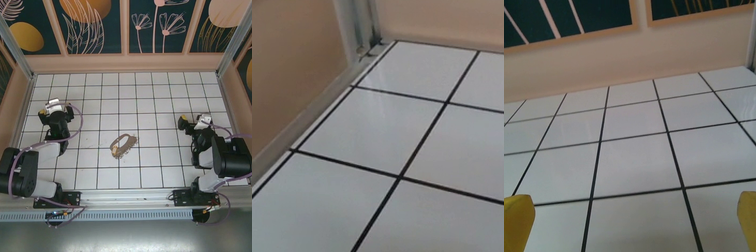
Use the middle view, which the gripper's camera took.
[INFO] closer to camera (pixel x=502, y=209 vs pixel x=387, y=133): pixel x=502, y=209
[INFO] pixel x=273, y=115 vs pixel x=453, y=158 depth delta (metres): 0.113
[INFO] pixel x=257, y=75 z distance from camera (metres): 0.424
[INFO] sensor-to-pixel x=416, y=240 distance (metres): 0.276
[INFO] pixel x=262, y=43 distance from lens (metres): 0.424
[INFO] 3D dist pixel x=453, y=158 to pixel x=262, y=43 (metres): 0.221
